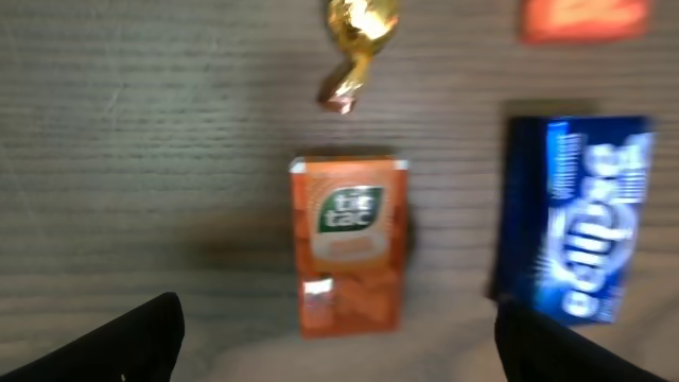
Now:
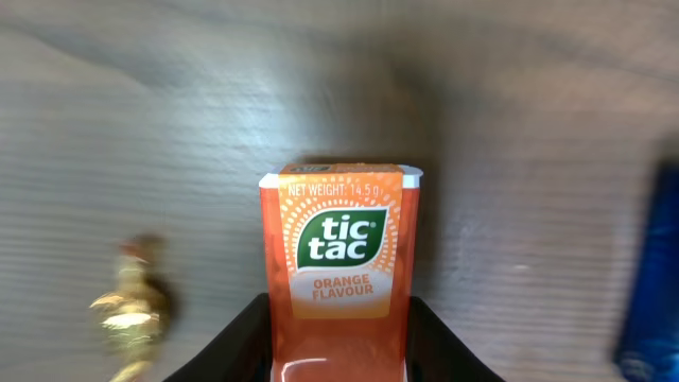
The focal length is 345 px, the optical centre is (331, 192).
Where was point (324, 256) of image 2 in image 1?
moved
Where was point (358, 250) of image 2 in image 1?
moved
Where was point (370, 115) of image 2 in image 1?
out of view
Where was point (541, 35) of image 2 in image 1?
out of view
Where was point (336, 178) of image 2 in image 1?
moved
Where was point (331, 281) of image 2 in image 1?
moved
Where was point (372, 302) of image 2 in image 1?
moved
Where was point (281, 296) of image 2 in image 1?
moved
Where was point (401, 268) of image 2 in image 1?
moved
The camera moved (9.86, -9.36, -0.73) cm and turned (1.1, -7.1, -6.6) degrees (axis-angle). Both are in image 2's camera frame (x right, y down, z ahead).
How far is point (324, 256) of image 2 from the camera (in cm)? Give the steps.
In image 1: it moved, so can't triangulate
Depth by eye ~ 8.1 cm
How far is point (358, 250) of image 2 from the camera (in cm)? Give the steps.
In image 1: it moved, so can't triangulate
Depth by eye ~ 8.1 cm
